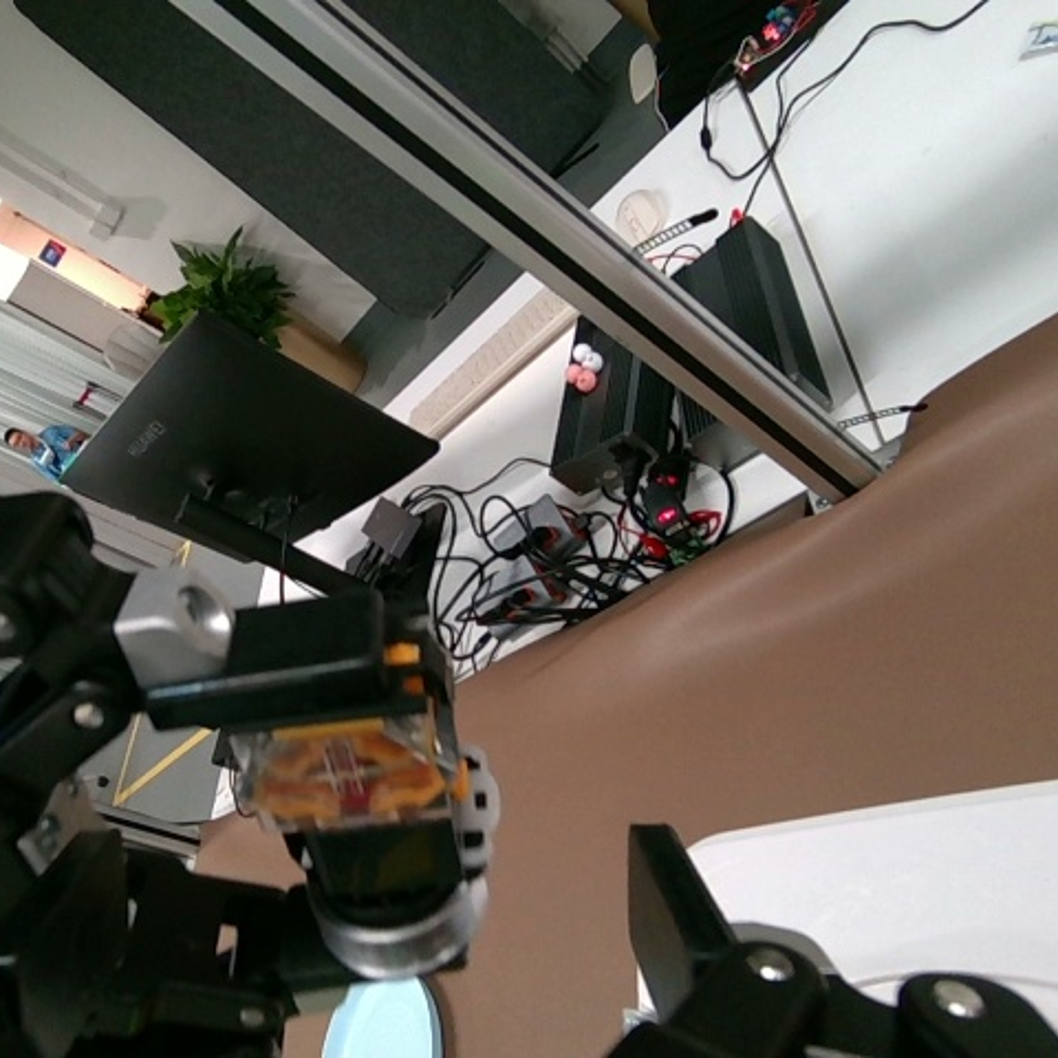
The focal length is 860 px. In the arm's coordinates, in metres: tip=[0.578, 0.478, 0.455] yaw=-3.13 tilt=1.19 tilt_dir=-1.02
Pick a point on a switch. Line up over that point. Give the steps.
Switch: pixel (358, 794)
Where the gripper would land: right of the image
Error right in the image: about -0.041 m
Error up in the image: about 0.035 m
Image right, in the arm's axes = (cos(yaw), sin(yaw)) = (cos(-3.13), sin(-3.13)) = (-1.000, -0.012)
Image up, in the arm's axes = (-sin(yaw), cos(yaw)) = (0.012, -1.000)
Move = error right * image right + error up * image up = -0.041 * (-1.000, -0.012) + 0.035 * (0.012, -1.000) = (0.041, -0.035) m
Target = tip + move = (0.578, 0.478) + (0.041, -0.035) = (0.619, 0.443) m
Distance to move = sqrt(0.041^2 + (-0.035)^2) = 0.054 m
Already lined up (within 0.02 m)? 0.054 >= 0.02, so no
